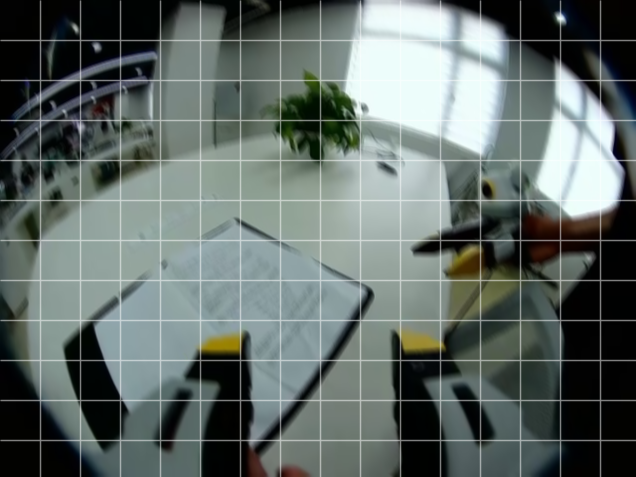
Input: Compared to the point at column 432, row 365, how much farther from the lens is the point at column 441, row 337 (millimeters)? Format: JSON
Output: {"value_mm": 190}
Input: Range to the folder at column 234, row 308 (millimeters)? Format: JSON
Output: {"value_mm": 254}
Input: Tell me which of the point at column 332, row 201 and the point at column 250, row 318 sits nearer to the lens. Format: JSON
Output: {"value": "point at column 250, row 318"}
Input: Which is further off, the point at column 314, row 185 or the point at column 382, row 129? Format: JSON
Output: {"value": "point at column 382, row 129"}
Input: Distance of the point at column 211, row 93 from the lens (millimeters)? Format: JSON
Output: {"value_mm": 2052}
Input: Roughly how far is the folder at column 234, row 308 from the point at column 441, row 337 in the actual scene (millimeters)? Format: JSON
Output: {"value_mm": 306}
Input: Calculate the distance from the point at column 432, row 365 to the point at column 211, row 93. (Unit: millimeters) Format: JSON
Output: {"value_mm": 3221}
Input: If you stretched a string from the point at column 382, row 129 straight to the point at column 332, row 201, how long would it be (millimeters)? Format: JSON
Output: {"value_mm": 1962}
